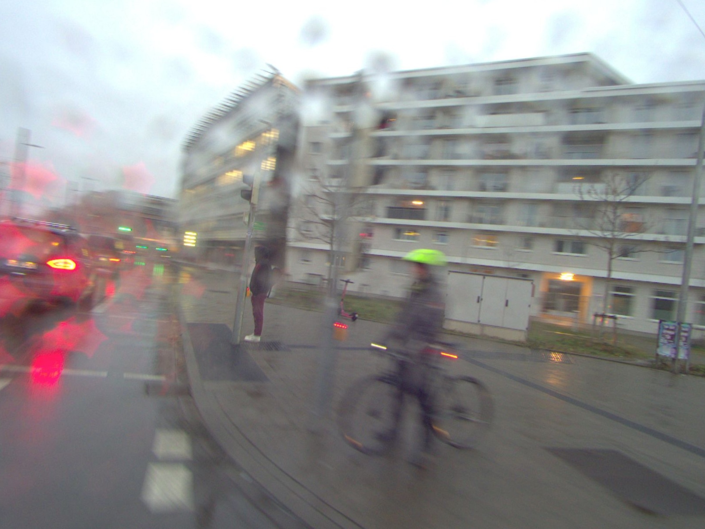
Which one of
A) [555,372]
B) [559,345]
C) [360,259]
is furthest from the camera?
[559,345]

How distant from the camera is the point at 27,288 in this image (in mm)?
7845

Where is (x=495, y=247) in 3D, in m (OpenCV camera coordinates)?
(12.60, -1.47, 38.79)

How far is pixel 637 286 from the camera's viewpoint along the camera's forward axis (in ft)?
113

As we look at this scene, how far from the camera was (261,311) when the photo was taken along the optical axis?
8577mm

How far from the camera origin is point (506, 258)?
38085mm

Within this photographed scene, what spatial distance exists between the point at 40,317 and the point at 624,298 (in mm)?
38462

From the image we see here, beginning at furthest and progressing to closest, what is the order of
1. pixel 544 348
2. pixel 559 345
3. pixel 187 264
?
1. pixel 187 264
2. pixel 559 345
3. pixel 544 348

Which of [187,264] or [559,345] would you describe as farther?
[187,264]

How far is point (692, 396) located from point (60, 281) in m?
12.1

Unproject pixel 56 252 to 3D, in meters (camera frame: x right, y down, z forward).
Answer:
(-5.70, -0.22, 8.23)

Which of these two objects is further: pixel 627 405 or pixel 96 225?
pixel 96 225

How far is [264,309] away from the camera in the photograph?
28.5 ft

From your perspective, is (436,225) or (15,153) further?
(436,225)

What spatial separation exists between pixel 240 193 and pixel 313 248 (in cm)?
3889

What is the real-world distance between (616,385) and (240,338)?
7255 millimetres

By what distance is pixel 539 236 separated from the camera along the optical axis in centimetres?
3713

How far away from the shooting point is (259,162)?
8275mm

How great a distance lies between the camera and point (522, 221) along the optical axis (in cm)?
3788

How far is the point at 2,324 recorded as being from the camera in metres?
7.63

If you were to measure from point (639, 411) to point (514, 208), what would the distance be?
3369 cm

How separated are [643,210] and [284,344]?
3559 cm

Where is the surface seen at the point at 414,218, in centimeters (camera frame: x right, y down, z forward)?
(586, -414, 4119)
